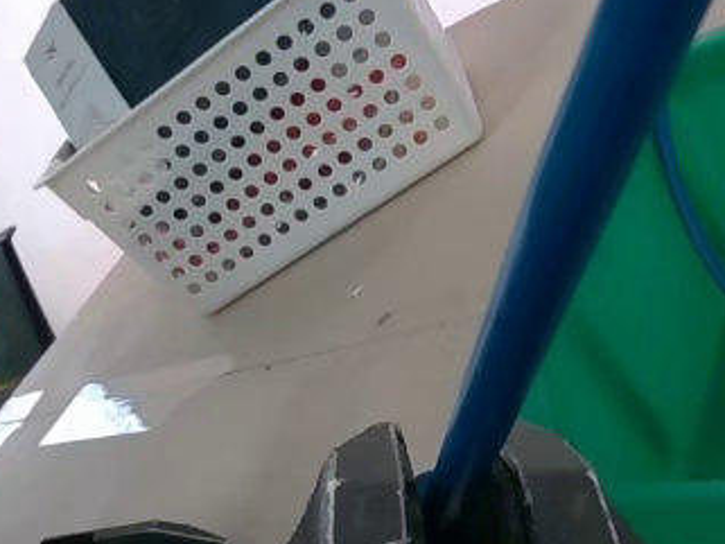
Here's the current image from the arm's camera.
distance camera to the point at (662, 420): 23.9 cm.
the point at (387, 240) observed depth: 50.7 cm.
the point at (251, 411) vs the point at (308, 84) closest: The point at (251, 411).
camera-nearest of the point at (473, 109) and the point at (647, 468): The point at (647, 468).
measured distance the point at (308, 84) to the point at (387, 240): 10.0 cm.
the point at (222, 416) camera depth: 46.6 cm.
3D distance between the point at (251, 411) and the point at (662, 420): 25.2 cm.
